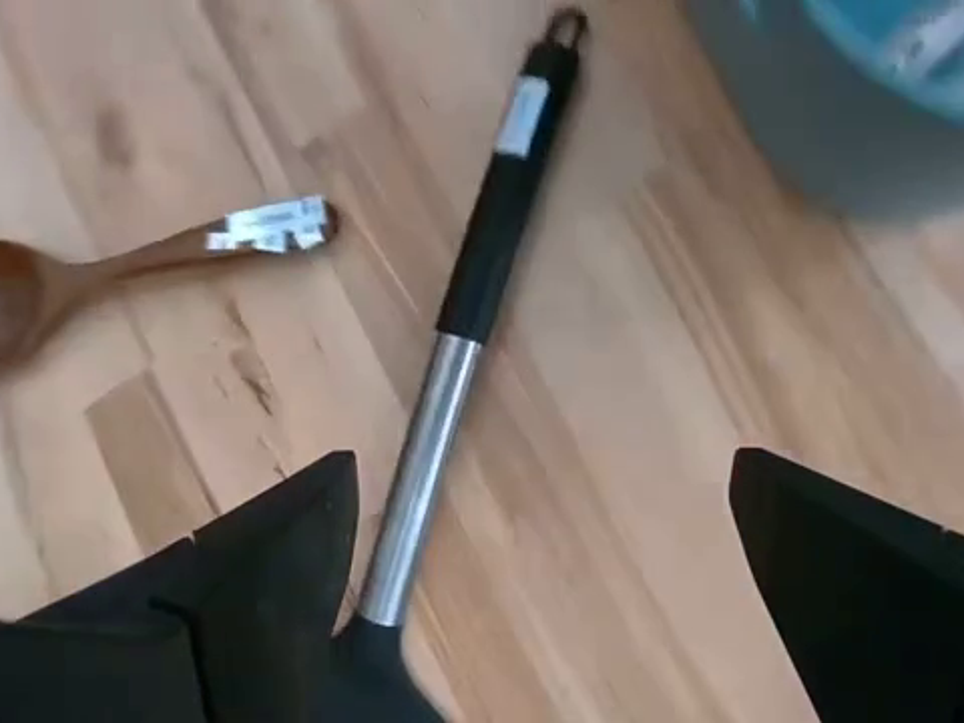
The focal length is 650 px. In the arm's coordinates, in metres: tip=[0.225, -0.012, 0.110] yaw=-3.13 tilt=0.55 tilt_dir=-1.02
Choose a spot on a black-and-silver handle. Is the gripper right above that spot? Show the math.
Black-and-silver handle: at (480, 282)
Going straight down, the gripper lands at: (631, 451)
Error right in the picture ≈ -0.048 m
Error up in the picture ≈ 0.058 m
Picture right, in the arm's axes = (cos(yaw), sin(yaw)) = (cos(-3.13), sin(-3.13)) = (-1.000, -0.012)
Picture up, in the arm's axes = (-sin(yaw), cos(yaw)) = (0.012, -1.000)
Move = error right · picture right + error up · picture up = -0.048 · (-1.000, -0.012) + 0.058 · (0.012, -1.000) = (0.049, -0.057) m
New position = tip + move = (0.225, -0.012) + (0.049, -0.057) = (0.274, -0.069) m
Length of the move = √(0.049² + (-0.057)²) = 0.075 m
Lined up (within 0.02 m)? 0.075 ≥ 0.02, so no
